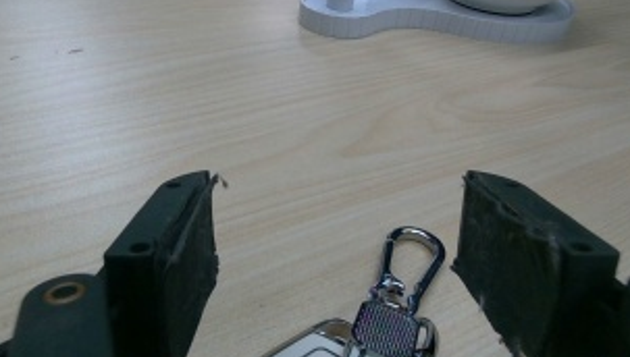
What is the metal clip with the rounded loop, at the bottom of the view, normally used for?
It is normally used for attaching keys to a belt loop, bag or ring.
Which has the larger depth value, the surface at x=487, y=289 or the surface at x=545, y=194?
surface at x=545, y=194
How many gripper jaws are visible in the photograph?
Two jaws.
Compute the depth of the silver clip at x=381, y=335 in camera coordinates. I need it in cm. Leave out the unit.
10.8
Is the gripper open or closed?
It is open.
